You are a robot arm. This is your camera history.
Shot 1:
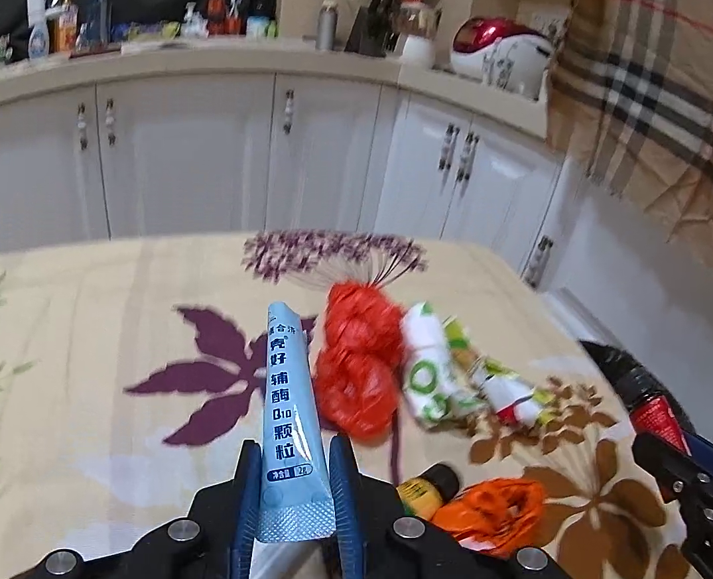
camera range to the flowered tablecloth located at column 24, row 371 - 7.3 inches
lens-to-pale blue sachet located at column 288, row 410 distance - 4.6 inches
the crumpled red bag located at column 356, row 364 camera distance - 8.4 inches
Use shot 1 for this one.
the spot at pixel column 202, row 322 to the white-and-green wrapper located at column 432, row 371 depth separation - 1.3 inches
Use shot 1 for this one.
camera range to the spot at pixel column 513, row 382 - 9.1 inches
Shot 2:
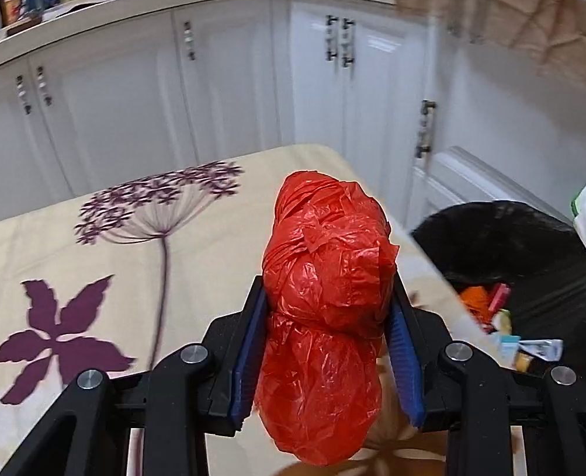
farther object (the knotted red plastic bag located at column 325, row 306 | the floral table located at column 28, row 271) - the floral table
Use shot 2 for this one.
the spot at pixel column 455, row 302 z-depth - 8.3 inches
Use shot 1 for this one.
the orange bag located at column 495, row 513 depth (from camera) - 5.8 inches
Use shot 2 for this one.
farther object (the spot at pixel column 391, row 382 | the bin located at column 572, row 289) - the bin located at column 572, row 289
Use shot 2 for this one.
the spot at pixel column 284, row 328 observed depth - 4.0 inches
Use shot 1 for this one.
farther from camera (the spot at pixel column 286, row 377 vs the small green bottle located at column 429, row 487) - the small green bottle located at column 429, row 487
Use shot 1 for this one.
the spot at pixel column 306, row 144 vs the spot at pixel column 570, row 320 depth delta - 15.3 inches
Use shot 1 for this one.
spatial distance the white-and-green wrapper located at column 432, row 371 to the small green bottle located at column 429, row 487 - 2.8 inches
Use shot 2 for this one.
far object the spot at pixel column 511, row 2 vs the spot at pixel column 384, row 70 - the spot at pixel column 384, row 70
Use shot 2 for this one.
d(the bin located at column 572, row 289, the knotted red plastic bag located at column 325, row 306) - 15.5 inches
